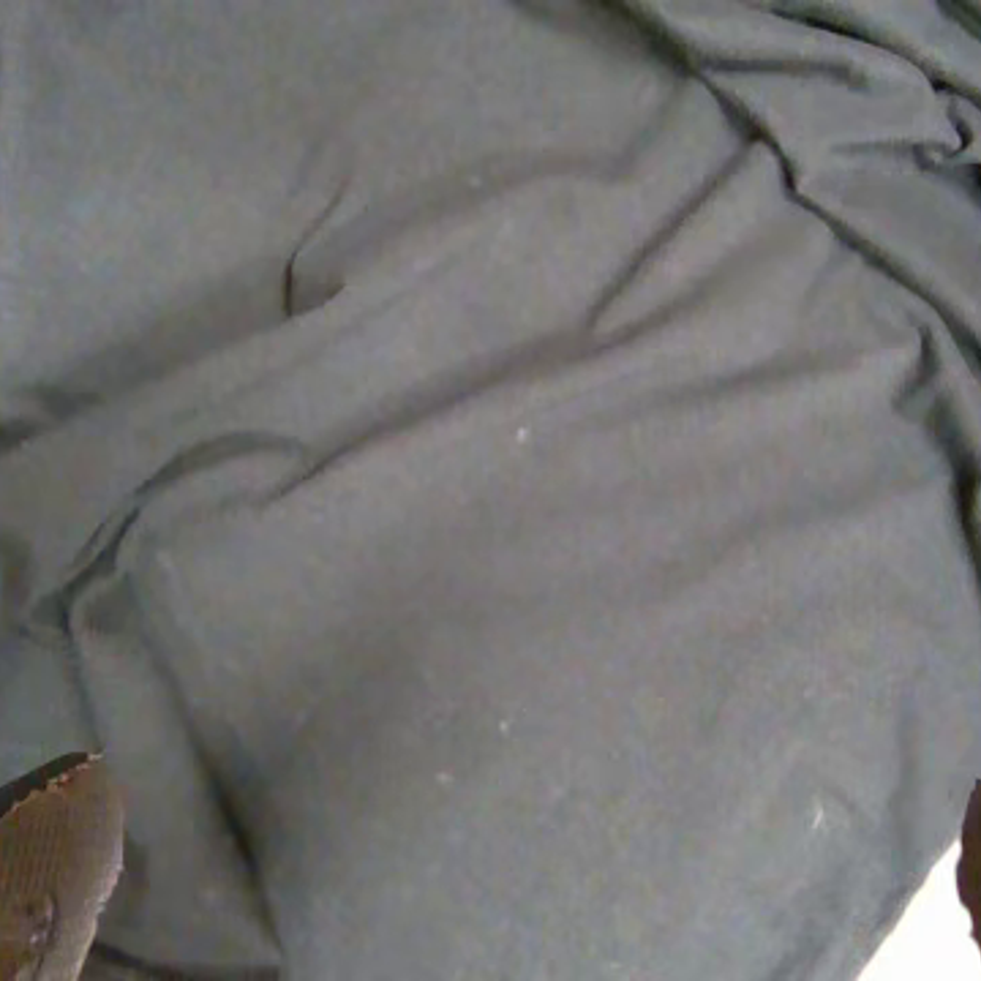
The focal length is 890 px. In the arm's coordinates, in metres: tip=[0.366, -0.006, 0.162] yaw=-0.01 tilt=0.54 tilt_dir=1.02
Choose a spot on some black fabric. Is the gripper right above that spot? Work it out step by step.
Black fabric: at (497, 423)
Going straight down, the gripper lands at: (368, 605)
Gap right in the picture ≈ 0.038 m
Gap up in the picture ≈ 0.055 m
Picture right, in the arm's axes = (cos(yaw), sin(yaw)) = (cos(-0.01), sin(-0.01)) = (1.000, -0.010)
Picture up, in the arm's axes = (-sin(yaw), cos(yaw)) = (0.010, 1.000)
Move = gap right * picture right + gap up * picture up = 0.038 * (1.000, -0.010) + 0.055 * (0.010, 1.000) = (0.039, 0.055) m
Goal = tip + move = (0.366, -0.006) + (0.039, 0.055) = (0.405, 0.049) m
Distance to move = sqrt(0.039^2 + 0.055^2) = 0.067 m
Lined up (within 0.02 m)? 0.067 >= 0.02, so no
